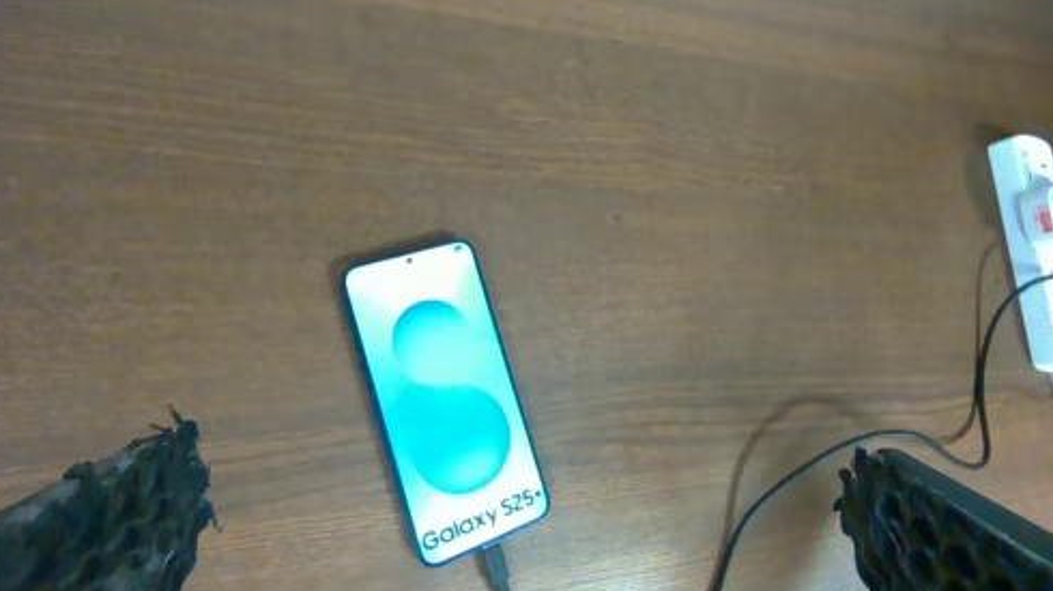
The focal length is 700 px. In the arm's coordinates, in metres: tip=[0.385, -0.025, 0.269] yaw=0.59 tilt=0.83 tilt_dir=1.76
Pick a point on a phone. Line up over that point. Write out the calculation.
Phone: at (467, 471)
Spot straight below the gripper: (309, 450)
Gap right in the picture ≈ 0.080 m
Gap up in the picture ≈ -0.009 m
Picture right, in the arm's axes = (cos(yaw), sin(yaw)) = (cos(0.59), sin(0.59)) = (0.831, 0.556)
Picture up, in the arm's axes = (-sin(yaw), cos(yaw)) = (-0.556, 0.831)
Move = gap right × picture right + gap up × picture up = 0.080 × (0.831, 0.556) + (-0.009) × (-0.556, 0.831) = (0.071, 0.037) m
New position = tip + move = (0.385, -0.025) + (0.071, 0.037) = (0.456, 0.012) m
Distance to move = √(0.071² + 0.037²) = 0.080 m
Lined up already (within 0.02 m)? 0.080 ≥ 0.02, so no
